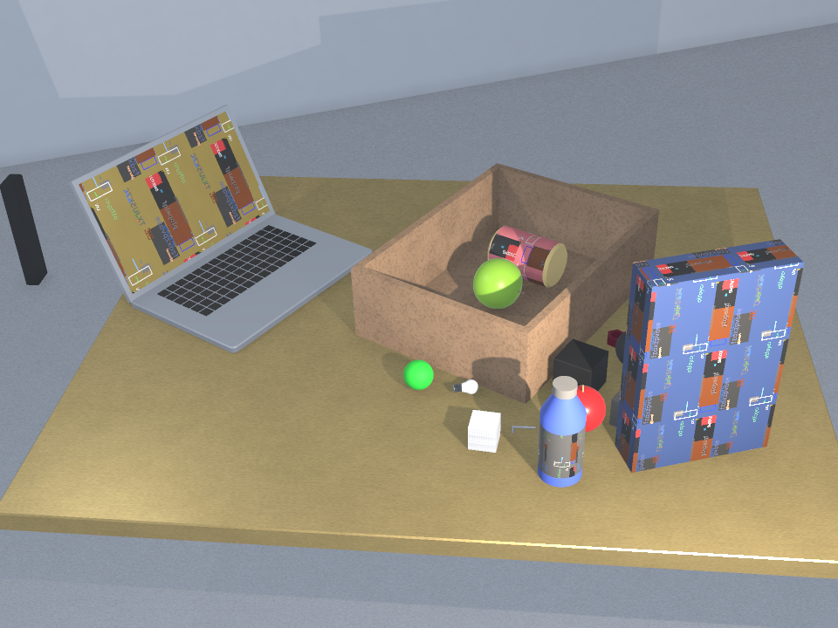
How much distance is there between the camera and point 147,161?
1.77 m

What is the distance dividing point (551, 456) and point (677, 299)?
25.6cm

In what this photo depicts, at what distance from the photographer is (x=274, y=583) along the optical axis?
2.10m

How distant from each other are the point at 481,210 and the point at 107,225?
1.994ft

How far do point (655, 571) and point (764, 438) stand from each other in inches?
29.73

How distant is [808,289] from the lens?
9.457 ft

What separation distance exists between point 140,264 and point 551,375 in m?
0.68

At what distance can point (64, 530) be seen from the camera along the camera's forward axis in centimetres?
137.3

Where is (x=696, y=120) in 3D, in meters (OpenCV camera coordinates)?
(0.952, -0.664, 3.754)

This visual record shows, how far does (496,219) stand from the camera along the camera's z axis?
1896 mm

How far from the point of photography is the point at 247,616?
2036 millimetres

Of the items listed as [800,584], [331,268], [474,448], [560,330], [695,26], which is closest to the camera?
[474,448]

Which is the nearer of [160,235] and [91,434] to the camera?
[91,434]

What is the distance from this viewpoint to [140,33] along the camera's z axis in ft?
11.59

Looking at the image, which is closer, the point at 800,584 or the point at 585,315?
the point at 585,315

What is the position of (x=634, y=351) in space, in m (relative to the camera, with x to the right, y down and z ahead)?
(0.260, 0.045, 1.320)

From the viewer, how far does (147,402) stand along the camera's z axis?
5.062 feet
